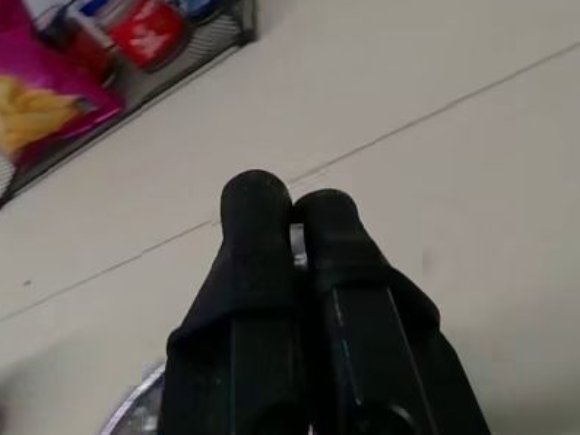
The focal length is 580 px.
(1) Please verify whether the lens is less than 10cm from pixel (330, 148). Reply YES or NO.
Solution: NO.
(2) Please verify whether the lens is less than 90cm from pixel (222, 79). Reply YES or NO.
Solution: YES.
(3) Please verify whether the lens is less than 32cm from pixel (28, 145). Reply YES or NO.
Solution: NO.
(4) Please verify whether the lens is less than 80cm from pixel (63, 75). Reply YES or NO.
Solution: YES.
